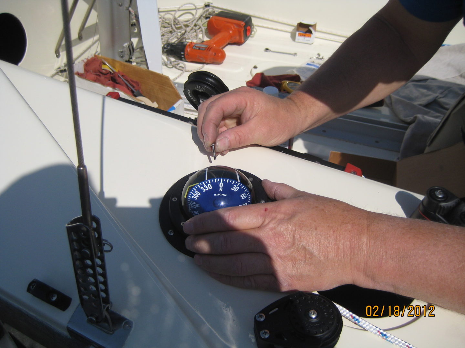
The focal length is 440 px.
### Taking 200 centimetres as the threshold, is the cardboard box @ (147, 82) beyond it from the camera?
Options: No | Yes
No

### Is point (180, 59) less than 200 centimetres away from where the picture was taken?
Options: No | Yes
Yes

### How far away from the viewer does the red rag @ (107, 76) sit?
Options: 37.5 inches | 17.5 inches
37.5 inches

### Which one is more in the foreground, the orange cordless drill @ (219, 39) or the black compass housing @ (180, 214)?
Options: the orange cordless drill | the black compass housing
the black compass housing

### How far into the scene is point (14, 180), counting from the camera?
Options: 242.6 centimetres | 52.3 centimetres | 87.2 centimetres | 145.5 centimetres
52.3 centimetres

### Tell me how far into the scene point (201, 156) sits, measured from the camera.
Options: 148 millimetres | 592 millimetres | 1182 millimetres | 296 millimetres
592 millimetres

